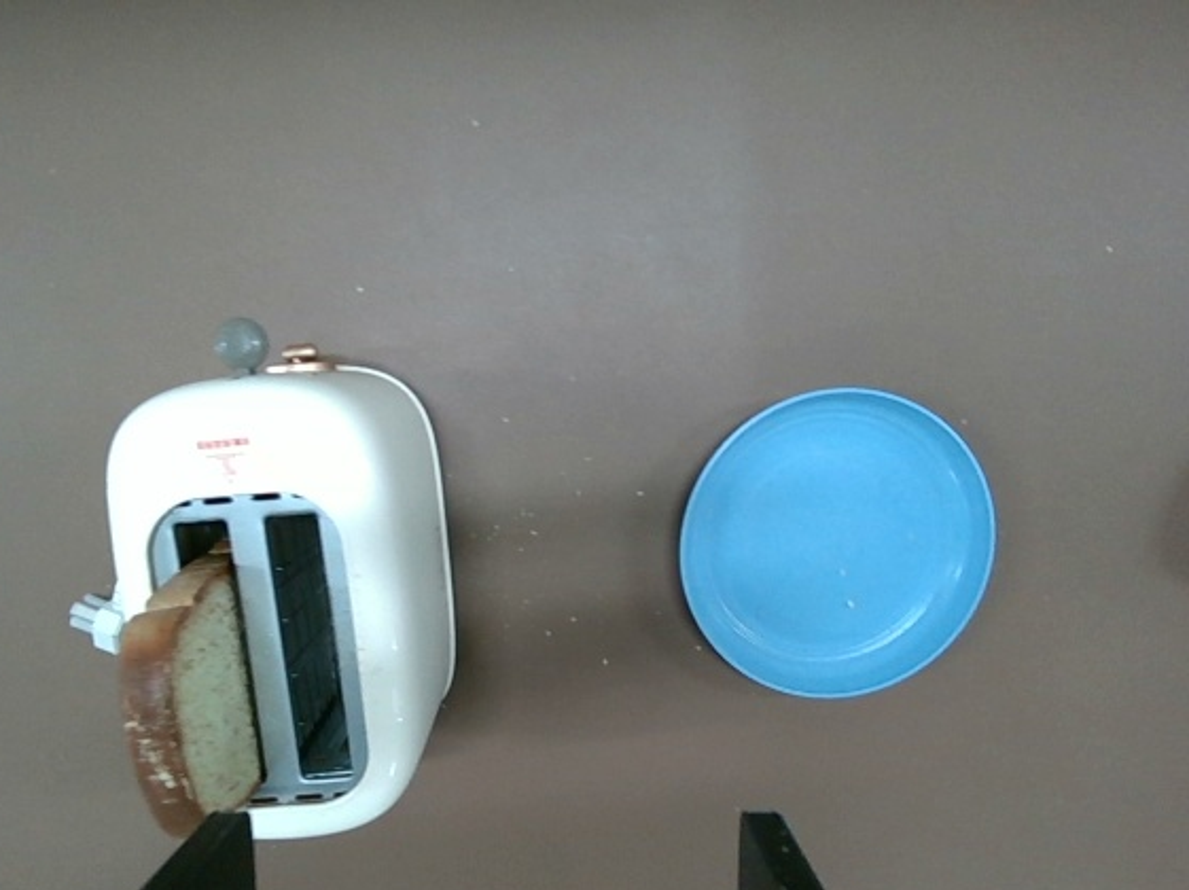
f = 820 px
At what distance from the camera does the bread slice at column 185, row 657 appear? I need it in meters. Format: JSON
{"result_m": 0.32}
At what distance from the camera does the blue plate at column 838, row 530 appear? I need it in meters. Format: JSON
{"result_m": 0.53}
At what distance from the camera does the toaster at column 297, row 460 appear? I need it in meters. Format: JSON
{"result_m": 0.36}
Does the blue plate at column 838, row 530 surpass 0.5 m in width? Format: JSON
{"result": false}
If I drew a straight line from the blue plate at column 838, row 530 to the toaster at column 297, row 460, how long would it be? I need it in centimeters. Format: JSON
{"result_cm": 34}
